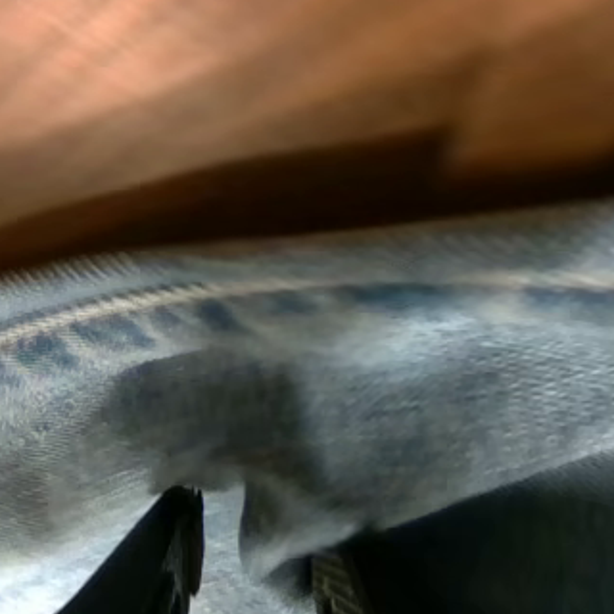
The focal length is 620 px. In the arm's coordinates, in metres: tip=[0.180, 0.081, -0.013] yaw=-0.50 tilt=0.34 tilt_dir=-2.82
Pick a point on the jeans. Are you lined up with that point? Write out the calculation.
Jeans: at (576, 375)
Spot straight below the gripper: (255, 516)
Offset right in the picture ≈ 0.032 m
Offset up in the picture ≈ 0.043 m
Picture right, in the arm's axes = (cos(yaw), sin(yaw)) = (cos(-0.50), sin(-0.50)) = (0.878, -0.479)
Picture up, in the arm's axes = (-sin(yaw), cos(yaw)) = (0.479, 0.878)
Move = offset right * picture right + offset up * picture up = 0.032 * (0.878, -0.479) + 0.043 * (0.479, 0.878) = (0.049, 0.022) m
Target = tip + move = (0.180, 0.081) + (0.049, 0.022) = (0.229, 0.103) m
Length of the move = sqrt(0.049^2 + 0.022^2) = 0.054 m
Lined up (within 0.02 m)? 0.054 >= 0.02, so no
